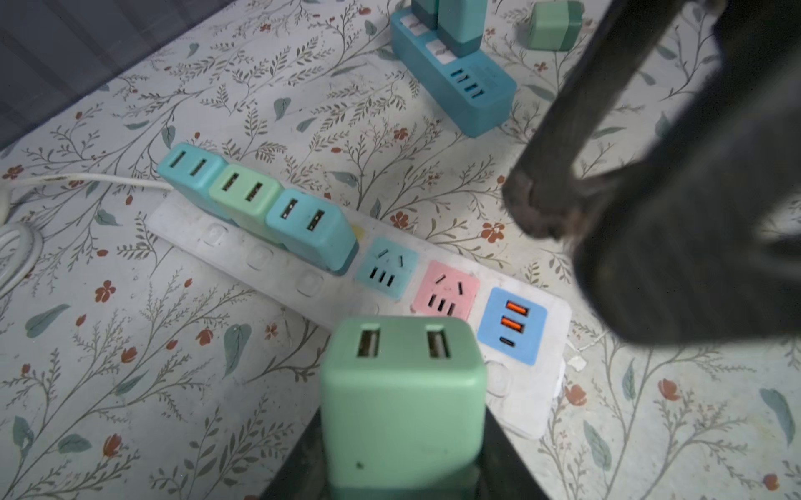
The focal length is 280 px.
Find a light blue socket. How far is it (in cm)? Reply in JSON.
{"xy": [190, 179], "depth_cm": 16.6}
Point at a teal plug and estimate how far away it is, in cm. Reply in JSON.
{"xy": [555, 16], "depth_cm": 28.5}
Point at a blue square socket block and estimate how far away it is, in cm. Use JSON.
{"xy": [513, 320], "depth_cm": 16.9}
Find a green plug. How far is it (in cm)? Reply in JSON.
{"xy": [404, 370], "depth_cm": 6.4}
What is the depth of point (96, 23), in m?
0.33
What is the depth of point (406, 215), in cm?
23.6
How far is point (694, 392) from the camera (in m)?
0.17
